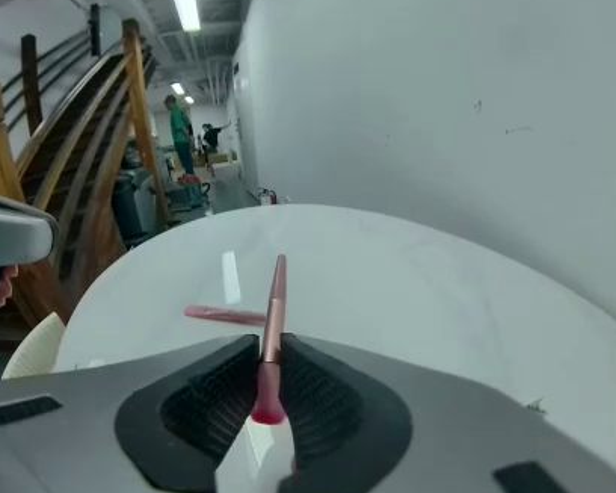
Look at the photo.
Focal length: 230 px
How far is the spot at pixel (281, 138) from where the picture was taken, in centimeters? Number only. 147.5
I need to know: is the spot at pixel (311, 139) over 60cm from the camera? Yes
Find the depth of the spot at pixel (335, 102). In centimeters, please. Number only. 73.5
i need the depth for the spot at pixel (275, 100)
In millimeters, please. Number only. 1419
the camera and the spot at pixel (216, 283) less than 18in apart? Yes
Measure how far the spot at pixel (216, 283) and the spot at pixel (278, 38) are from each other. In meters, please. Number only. 1.548
